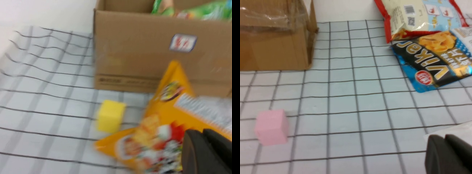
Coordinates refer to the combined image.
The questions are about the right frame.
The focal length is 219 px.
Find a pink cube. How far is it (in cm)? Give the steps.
Pixel: (271, 126)
Opposite edges: (269, 110), (273, 144)
Apparent span = √((273 − 269)² + (144 − 110)²) = 34 px
True span ≈ 5.1 cm
Distance = focal length × true span ÷ apparent span = 219 × 5.1 ÷ 34 = 32.8 cm
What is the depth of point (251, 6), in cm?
33.8
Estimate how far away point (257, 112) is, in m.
0.368
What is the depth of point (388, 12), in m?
0.529
